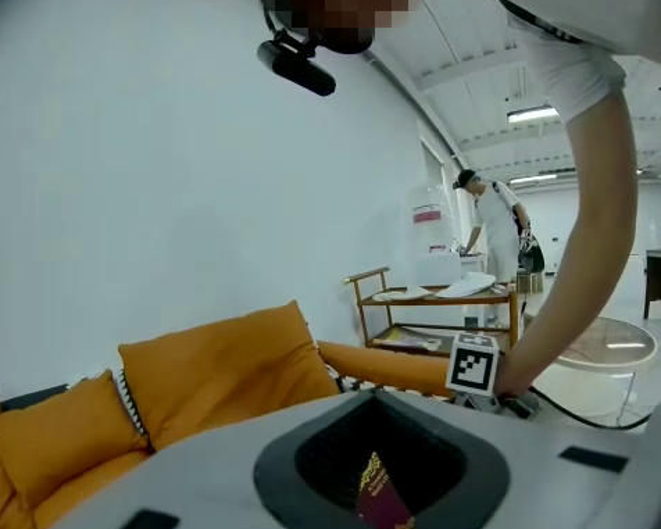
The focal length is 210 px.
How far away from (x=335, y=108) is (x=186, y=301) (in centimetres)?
138.7

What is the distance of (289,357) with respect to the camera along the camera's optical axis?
57.9 cm

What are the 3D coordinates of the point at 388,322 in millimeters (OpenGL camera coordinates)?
(373, -385, -1298)

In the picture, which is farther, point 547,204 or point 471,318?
point 547,204

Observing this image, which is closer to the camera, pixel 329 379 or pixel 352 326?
pixel 329 379

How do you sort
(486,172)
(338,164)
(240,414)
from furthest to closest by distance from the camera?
(486,172)
(338,164)
(240,414)

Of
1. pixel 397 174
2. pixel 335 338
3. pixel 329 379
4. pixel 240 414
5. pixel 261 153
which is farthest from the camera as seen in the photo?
pixel 397 174

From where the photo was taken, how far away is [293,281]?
91.2 centimetres

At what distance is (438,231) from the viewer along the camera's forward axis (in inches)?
50.76

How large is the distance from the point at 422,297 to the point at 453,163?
4.65 m

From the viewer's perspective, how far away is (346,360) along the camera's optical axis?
0.67 m

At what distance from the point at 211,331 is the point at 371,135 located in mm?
1680

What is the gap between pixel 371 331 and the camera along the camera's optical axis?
1.18 m

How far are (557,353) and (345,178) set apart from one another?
4.193 feet

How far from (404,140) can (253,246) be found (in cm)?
202.2

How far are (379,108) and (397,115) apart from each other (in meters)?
0.43

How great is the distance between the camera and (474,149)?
3.36m

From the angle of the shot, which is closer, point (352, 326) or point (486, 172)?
point (352, 326)

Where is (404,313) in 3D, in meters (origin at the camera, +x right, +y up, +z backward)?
(0.556, -0.368, -1.478)

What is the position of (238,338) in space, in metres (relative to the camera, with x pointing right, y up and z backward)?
(-0.253, -0.191, -0.535)

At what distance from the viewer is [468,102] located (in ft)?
7.55

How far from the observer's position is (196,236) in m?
0.67

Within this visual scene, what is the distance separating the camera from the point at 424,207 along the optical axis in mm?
1320
